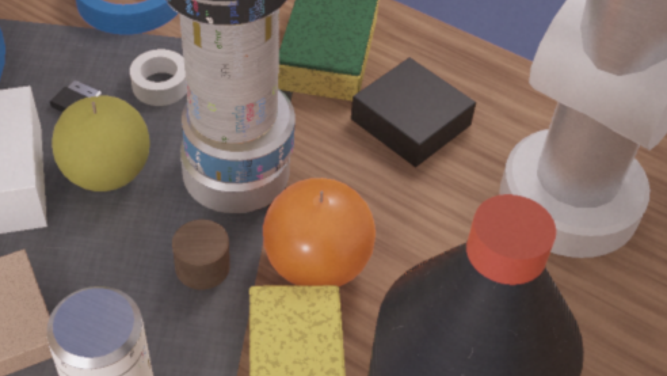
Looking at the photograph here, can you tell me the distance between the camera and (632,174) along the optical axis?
2.469 feet

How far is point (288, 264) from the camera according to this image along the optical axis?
671mm

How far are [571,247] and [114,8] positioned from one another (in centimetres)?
44.2

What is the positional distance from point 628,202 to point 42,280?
43.4 centimetres

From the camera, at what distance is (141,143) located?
0.731 meters

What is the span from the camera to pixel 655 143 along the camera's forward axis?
66.0 cm

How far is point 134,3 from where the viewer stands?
904 millimetres

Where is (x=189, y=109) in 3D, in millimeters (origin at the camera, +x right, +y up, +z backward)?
(-105, 57, -702)

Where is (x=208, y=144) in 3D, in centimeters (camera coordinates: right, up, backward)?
(-9.1, 3.2, -70.3)

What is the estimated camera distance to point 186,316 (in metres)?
0.691

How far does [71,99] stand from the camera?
2.655ft

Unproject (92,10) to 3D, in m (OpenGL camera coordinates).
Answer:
(-0.216, 0.160, -0.862)

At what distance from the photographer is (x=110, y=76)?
841mm

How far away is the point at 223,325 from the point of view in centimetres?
68.9
